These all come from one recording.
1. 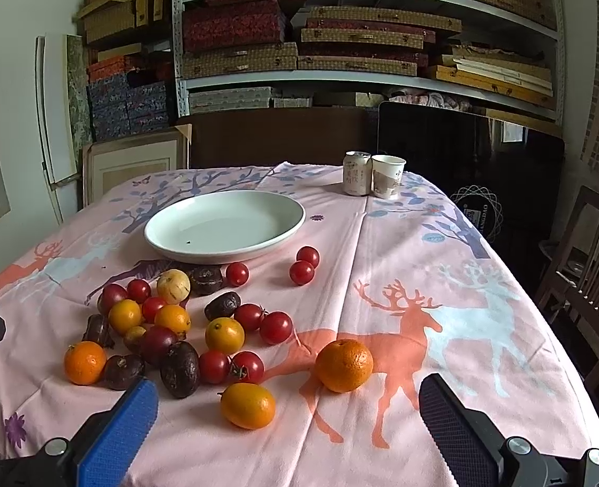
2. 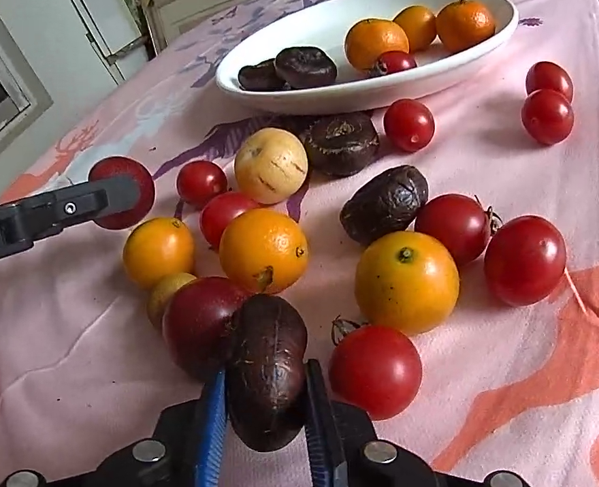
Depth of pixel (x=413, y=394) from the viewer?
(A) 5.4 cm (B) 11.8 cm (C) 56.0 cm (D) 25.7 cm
B
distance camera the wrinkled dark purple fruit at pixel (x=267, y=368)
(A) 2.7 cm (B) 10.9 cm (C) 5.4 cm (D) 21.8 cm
B
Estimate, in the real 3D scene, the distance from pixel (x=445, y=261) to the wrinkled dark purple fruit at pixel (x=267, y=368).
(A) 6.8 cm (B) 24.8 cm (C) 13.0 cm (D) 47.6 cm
A
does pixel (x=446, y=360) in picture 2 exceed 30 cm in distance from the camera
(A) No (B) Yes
A
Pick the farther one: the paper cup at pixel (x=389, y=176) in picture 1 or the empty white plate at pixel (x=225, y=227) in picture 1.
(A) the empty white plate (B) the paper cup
B
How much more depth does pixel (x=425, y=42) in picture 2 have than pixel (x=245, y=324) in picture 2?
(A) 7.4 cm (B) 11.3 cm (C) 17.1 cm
C
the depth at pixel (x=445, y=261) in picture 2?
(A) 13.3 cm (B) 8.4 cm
A
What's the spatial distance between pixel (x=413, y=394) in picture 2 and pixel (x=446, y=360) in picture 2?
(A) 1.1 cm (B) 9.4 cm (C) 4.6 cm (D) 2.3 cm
D
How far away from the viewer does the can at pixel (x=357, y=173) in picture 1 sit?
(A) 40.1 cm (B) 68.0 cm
B
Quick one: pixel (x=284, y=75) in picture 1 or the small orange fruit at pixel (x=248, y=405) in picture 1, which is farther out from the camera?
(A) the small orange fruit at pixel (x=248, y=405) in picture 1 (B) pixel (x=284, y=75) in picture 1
B
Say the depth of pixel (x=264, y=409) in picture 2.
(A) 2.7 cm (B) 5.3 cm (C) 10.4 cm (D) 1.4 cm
C
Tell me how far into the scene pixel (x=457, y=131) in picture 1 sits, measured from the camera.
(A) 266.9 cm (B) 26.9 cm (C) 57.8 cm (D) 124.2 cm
D
